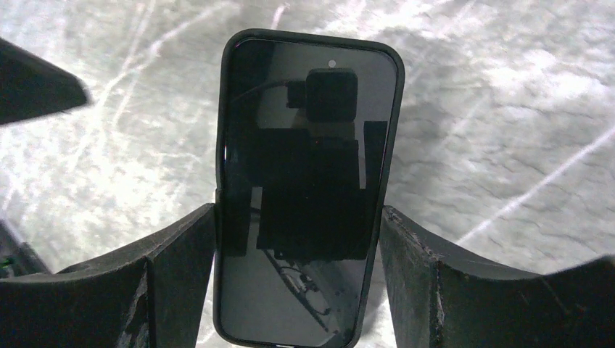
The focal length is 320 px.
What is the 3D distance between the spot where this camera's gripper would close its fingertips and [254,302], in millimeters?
50

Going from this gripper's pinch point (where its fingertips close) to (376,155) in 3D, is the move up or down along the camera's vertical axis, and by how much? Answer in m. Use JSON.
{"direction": "up", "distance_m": 0.026}

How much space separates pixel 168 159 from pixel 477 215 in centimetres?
21.7

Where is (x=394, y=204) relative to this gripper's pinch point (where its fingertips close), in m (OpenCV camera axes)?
(0.047, -0.002, 0.013)

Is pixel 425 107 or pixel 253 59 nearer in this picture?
pixel 253 59

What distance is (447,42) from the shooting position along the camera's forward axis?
0.493 feet

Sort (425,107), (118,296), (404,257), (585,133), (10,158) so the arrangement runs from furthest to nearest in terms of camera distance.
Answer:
1. (10,158)
2. (425,107)
3. (585,133)
4. (404,257)
5. (118,296)

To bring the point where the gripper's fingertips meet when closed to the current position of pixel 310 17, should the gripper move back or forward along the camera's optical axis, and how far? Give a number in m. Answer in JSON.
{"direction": "forward", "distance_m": 0.037}

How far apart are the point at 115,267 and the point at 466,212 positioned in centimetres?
13.8

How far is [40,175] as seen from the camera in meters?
0.35

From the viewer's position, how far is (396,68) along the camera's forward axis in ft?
0.41

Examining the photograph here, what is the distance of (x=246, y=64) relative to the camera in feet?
0.42

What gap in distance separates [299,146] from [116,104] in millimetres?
231

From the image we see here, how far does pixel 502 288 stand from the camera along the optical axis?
0.167 feet

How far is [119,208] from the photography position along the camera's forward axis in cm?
27.8

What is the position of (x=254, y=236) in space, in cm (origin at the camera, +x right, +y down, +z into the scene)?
(-2.7, 2.9, 14.3)

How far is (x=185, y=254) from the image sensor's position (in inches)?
4.09

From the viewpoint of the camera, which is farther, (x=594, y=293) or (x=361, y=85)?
(x=361, y=85)

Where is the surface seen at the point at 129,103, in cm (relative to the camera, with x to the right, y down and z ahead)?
(-16.0, -6.0, 27.2)

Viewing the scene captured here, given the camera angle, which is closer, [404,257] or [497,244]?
[404,257]

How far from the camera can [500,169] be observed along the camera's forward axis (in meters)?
0.14

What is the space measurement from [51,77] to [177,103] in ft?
0.35

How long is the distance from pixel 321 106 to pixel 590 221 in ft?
0.39

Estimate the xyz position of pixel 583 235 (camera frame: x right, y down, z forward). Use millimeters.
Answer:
(109, 25, 125)

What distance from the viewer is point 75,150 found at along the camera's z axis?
315 millimetres

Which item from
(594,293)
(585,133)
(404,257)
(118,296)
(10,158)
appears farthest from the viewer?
(10,158)

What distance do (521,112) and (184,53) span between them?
22.5cm
